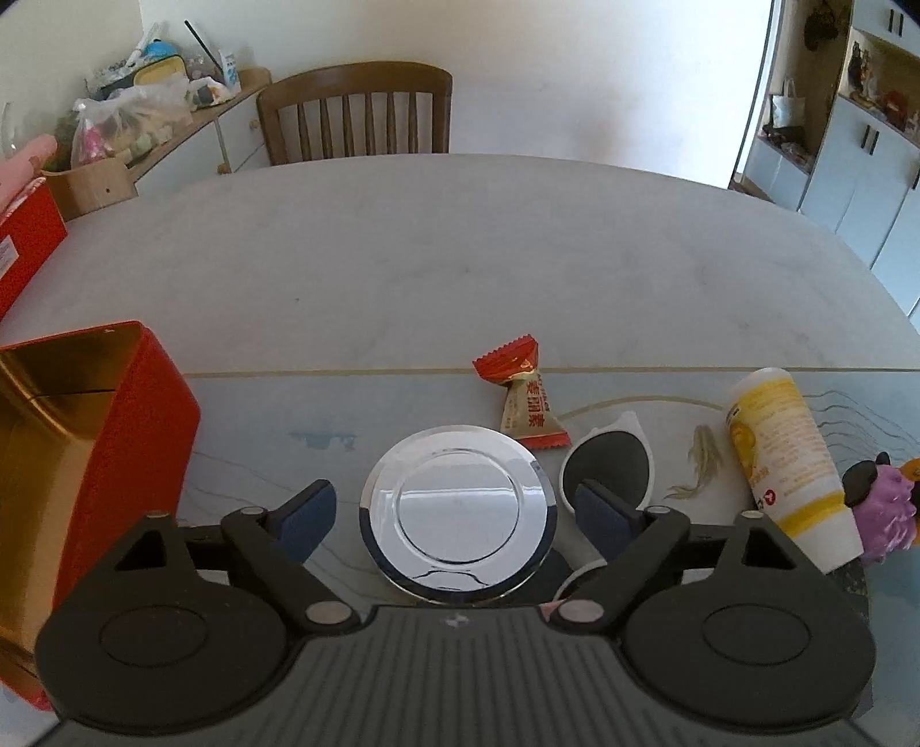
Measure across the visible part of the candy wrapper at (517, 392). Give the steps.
Actual size ≈ 5.2 cm
Opposite edges: (502, 346), (537, 449)
Size in the image = √((537 - 502)² + (449 - 346)²) = 109 px
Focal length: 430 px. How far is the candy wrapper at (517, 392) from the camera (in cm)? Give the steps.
Depth = focal length · actual size / size in the image = 430 · 5.2 / 109 = 20.5 cm
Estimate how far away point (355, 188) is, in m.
0.37
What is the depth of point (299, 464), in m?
0.19
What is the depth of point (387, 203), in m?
0.35
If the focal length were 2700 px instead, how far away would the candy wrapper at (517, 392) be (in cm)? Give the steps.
Depth = focal length · actual size / size in the image = 2700 · 5.2 / 109 = 128.8 cm
